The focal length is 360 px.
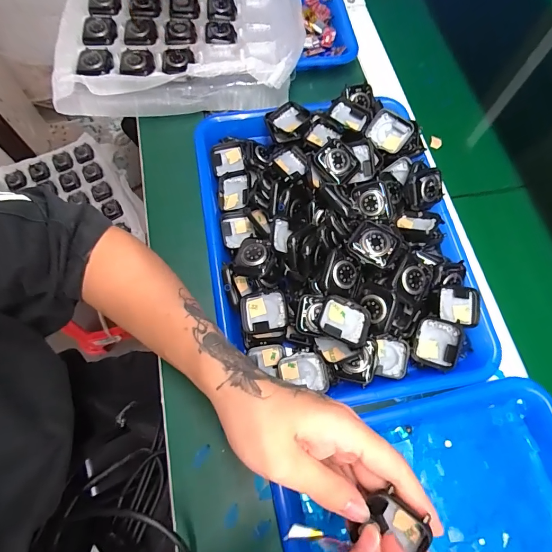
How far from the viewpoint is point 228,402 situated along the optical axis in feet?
0.766

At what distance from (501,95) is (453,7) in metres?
0.265

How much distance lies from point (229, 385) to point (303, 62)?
0.401 m

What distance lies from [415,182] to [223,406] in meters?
0.266

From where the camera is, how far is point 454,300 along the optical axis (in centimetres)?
33.6

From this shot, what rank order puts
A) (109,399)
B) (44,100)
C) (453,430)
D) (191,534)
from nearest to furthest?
(191,534), (453,430), (109,399), (44,100)

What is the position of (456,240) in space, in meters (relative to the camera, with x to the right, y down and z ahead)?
(0.190, -0.038, 0.379)

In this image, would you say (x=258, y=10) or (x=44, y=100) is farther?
(x=44, y=100)

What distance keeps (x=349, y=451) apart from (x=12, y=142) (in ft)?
4.148

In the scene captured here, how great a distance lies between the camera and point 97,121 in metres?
1.329

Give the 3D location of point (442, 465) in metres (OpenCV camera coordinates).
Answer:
(0.142, 0.162, 0.308)

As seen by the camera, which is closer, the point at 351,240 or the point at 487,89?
the point at 351,240

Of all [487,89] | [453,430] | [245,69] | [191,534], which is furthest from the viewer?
[487,89]

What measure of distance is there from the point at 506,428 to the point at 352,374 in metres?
0.148

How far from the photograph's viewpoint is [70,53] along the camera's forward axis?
415 millimetres

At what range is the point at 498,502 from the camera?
11.79 inches

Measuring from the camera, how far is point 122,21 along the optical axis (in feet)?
1.476

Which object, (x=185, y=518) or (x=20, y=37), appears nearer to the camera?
(x=185, y=518)

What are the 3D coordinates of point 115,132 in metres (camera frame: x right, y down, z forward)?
(-0.603, -0.537, 1.350)

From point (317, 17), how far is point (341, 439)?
1.735 feet

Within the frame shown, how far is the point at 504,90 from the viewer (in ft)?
2.591

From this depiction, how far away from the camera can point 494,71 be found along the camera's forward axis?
29.83 inches

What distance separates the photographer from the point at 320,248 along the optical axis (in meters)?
0.332
